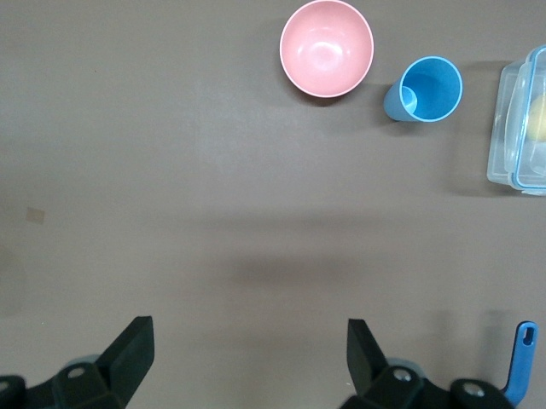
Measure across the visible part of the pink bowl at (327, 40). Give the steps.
Real size ≈ 13.3 cm
Edge pixels: (280, 48), (373, 48)
Size in the image = 373 − 280 = 93 px
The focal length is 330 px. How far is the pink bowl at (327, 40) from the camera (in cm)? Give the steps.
Depth = focal length × real size / size in the image = 330 × 13.3 / 93 = 47.2 cm
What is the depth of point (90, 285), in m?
0.569
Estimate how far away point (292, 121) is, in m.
0.534
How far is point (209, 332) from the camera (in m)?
0.581
